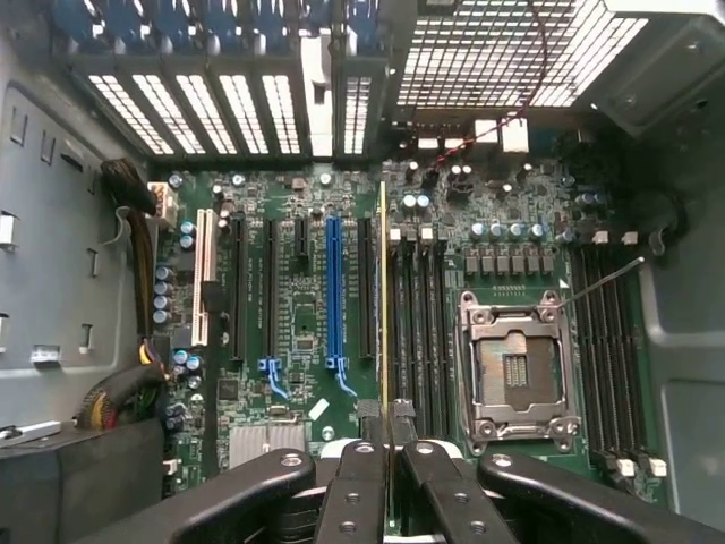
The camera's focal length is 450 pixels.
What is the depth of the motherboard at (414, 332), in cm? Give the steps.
True size: about 31.2 cm
Edge pixels: (156, 337), (640, 329)
Size in pixels = sqrt((640 - 156)^2 + (337 - 329)^2) = 484 px
Distance from the camera = focal length * true size / size in pixels = 450 * 31.2 / 484 = 29.0 cm
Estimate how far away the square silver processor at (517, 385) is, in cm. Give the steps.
True size: about 8.3 cm
Edge pixels: (515, 307), (520, 439)
Size in pixels = sqrt((520 - 515)^2 + (439 - 307)^2) = 132 px
Distance from the camera = focal length * true size / size in pixels = 450 * 8.3 / 132 = 28.3 cm
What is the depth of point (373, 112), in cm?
24.8
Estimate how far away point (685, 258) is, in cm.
26.9
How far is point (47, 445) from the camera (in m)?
0.163
